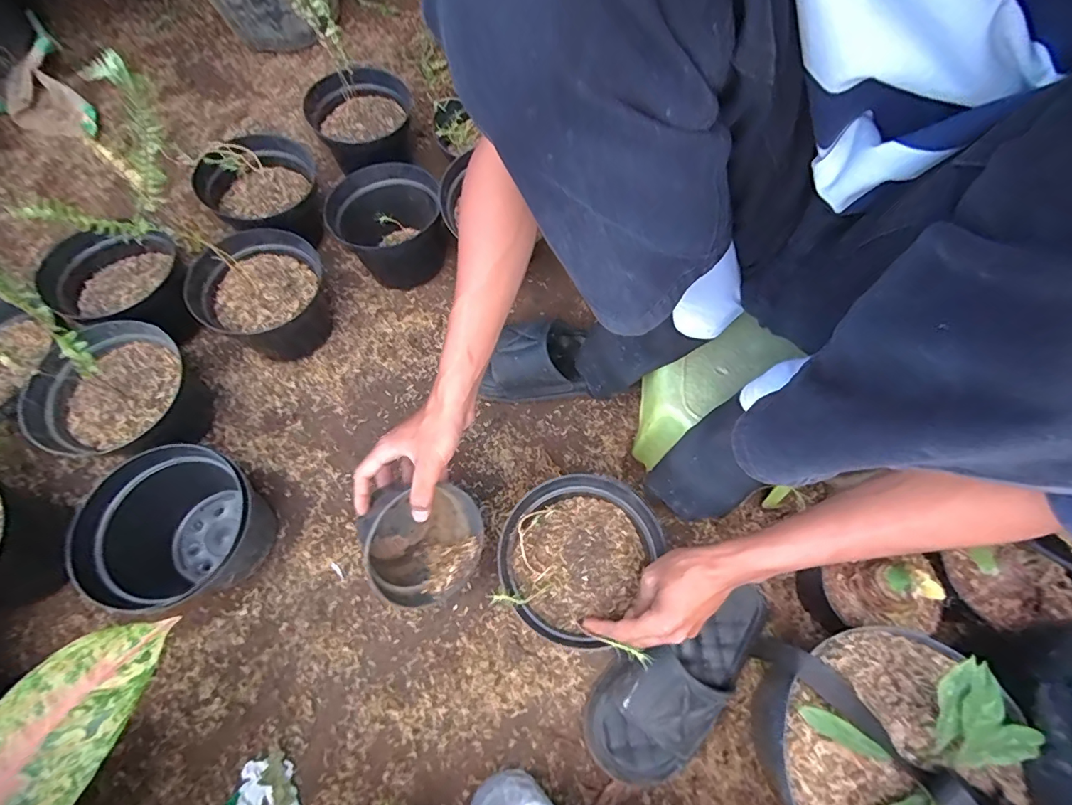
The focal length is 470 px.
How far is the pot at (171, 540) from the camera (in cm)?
57.5
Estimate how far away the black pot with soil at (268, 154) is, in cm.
77.5
